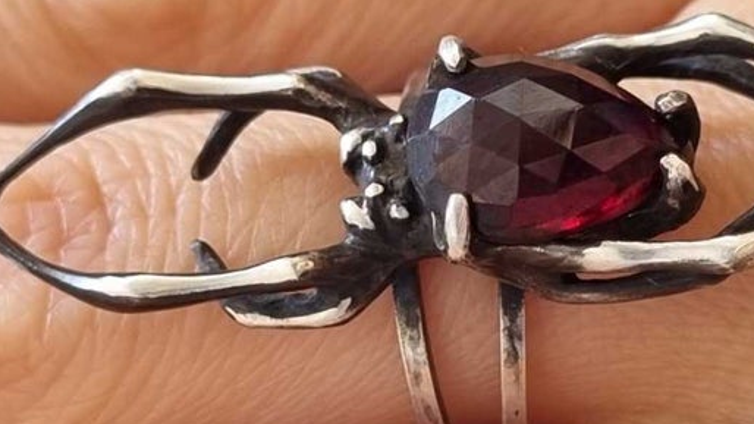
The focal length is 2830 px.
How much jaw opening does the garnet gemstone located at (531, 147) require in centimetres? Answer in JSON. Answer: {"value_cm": 0.9}
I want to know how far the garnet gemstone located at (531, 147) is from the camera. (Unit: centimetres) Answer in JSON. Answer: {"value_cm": 13.5}
